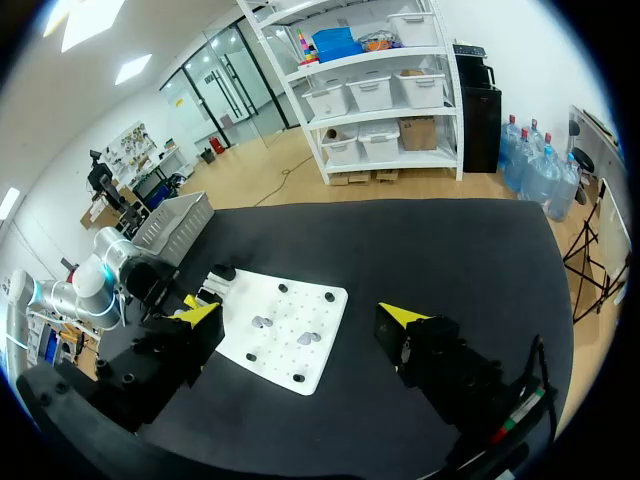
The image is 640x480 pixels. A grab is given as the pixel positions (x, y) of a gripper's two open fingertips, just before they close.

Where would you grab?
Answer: [[291, 336], [331, 346]]

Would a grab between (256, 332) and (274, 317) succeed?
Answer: Yes

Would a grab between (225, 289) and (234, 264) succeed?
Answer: Yes

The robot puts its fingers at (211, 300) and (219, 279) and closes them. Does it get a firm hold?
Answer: No

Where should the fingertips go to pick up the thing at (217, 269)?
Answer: [[215, 277], [242, 272]]

